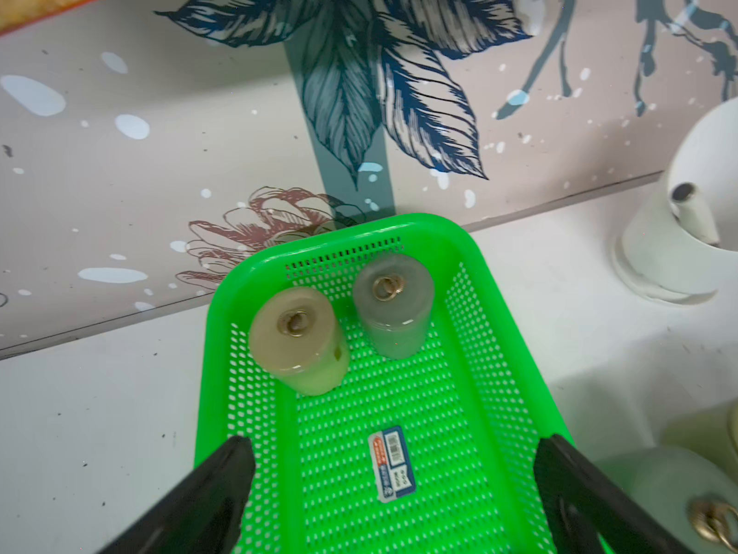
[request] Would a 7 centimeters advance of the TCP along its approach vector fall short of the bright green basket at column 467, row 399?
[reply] yes
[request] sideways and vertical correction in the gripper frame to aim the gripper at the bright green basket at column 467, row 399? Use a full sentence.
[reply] It's 0.074 meters right and 0.166 meters down in the gripper's frame.
